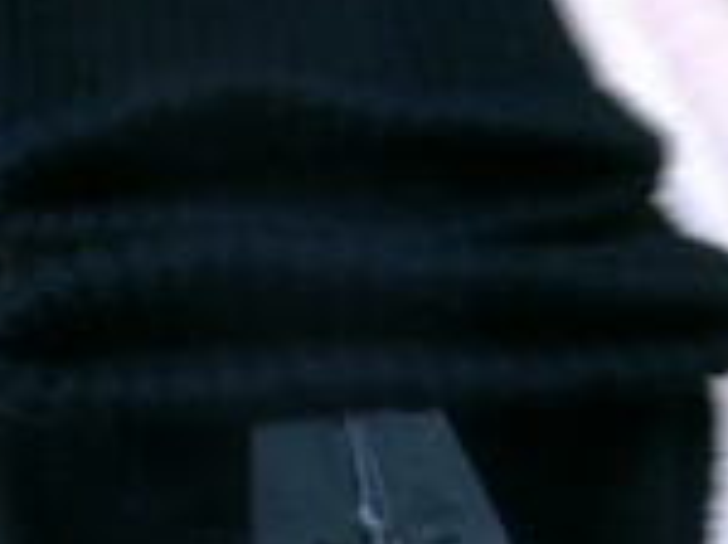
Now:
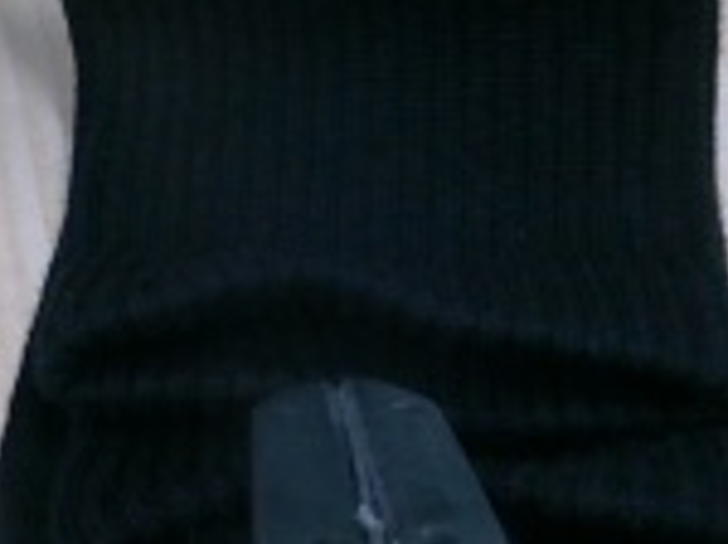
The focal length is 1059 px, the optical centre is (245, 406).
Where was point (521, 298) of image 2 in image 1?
moved
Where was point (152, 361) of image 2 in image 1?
moved
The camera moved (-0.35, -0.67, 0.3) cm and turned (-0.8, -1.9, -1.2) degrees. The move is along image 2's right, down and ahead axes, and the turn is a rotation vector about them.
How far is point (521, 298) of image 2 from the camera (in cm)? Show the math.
In image 1: it moved, so can't triangulate
Depth ≈ 9.5 cm
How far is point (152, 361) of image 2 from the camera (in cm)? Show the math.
In image 1: it moved, so can't triangulate
Depth ≈ 9.6 cm
